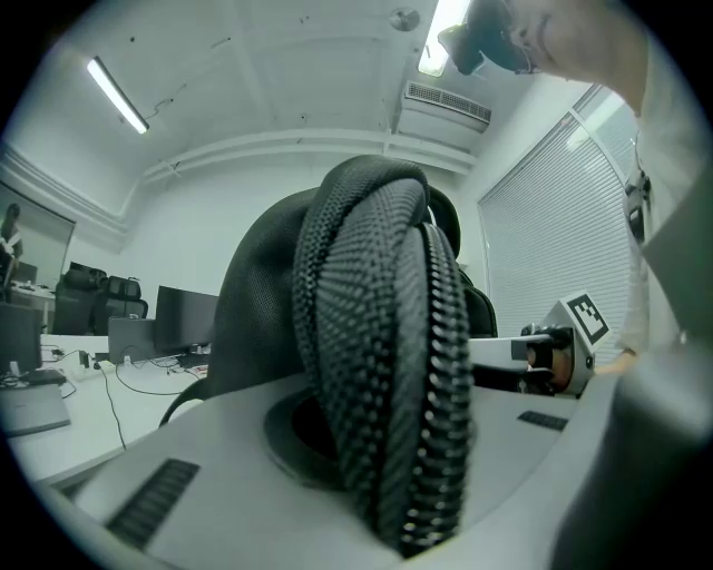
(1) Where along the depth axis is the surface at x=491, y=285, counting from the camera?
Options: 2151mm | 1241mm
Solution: 1241mm
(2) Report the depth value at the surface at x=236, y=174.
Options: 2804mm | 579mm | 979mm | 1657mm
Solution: 1657mm
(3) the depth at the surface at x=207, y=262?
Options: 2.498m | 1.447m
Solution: 1.447m
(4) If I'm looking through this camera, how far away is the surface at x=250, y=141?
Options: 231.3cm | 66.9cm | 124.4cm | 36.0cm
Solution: 124.4cm
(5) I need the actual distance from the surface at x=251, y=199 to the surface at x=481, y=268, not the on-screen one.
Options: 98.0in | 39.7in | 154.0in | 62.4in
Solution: 98.0in
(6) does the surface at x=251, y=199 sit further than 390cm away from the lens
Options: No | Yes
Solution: No
